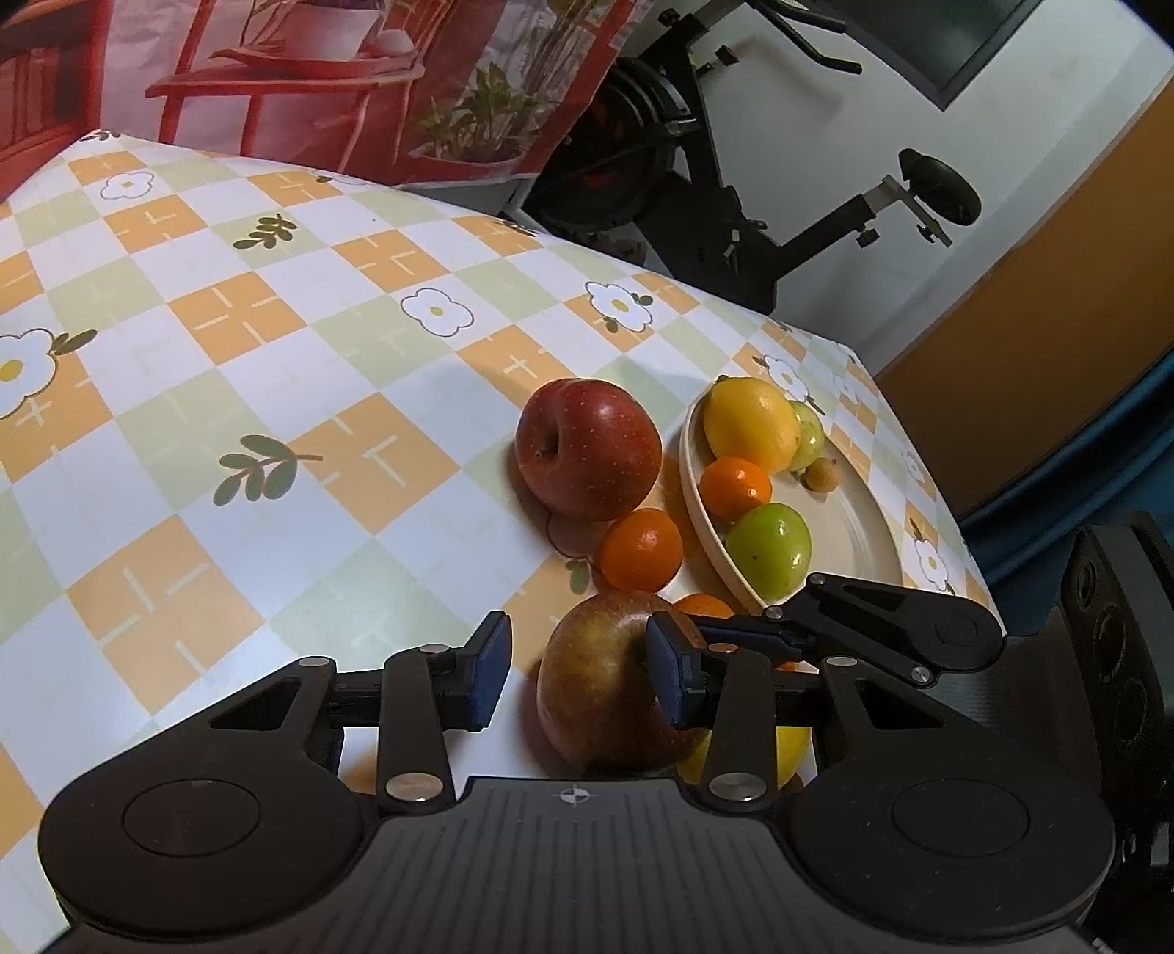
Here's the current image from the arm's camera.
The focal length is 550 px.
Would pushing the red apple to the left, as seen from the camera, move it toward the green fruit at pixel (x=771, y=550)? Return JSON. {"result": "no"}
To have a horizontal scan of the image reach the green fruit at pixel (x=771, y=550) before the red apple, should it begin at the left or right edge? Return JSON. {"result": "right"}
